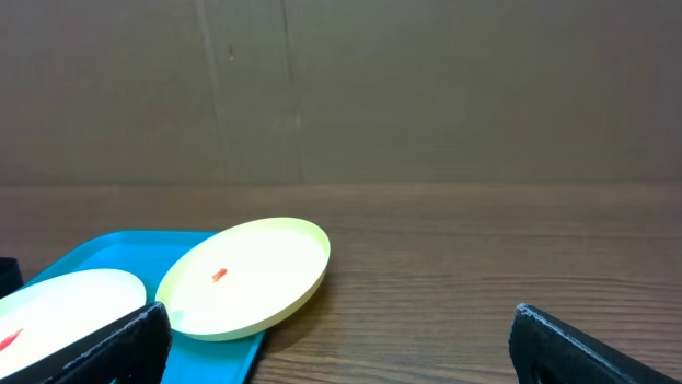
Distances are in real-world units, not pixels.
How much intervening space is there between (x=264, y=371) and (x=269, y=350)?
2.1 centimetres

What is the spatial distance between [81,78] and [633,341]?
34.06 inches

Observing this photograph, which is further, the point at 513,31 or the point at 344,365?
the point at 513,31

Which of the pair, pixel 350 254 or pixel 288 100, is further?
pixel 288 100

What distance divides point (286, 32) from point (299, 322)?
1.424 ft

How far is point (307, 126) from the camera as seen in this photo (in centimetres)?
61.1

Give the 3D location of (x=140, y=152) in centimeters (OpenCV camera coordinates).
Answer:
(-39.1, -7.7, 68.7)

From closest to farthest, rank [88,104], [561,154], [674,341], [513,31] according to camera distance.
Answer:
[674,341] < [513,31] < [561,154] < [88,104]

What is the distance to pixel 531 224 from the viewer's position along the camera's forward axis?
0.465m

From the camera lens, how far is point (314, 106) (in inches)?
23.41

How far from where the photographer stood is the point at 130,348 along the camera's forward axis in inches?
3.05

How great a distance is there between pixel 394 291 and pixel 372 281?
0.028 metres

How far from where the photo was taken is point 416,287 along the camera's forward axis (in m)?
0.375

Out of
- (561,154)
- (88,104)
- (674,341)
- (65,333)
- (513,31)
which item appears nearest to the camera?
(674,341)

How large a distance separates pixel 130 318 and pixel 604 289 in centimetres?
41.2

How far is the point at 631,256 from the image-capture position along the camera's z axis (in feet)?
1.272

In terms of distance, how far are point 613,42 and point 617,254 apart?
0.294m

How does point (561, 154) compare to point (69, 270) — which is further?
point (561, 154)

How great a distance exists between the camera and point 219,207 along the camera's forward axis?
589mm

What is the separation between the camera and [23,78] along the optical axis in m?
0.662

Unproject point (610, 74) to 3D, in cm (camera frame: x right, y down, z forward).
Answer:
(37.9, -16.5, 49.8)

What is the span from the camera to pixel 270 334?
12.97 inches

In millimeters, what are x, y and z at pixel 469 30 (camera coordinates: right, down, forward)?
(184, -233, 509)
